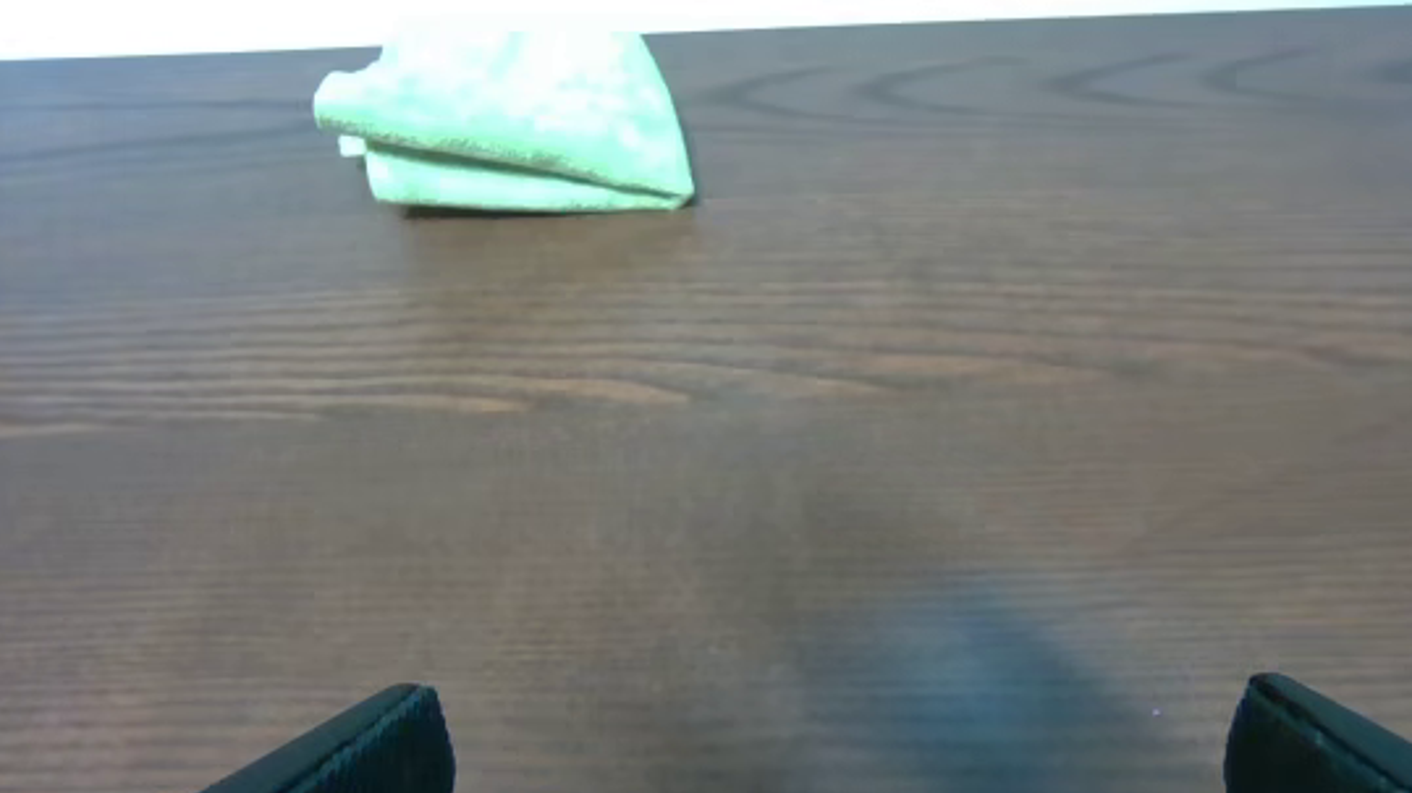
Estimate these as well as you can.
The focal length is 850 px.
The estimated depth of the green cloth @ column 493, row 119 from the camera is 37 centimeters.
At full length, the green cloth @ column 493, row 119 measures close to 15 centimeters.
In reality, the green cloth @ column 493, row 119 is 8 centimeters wide.
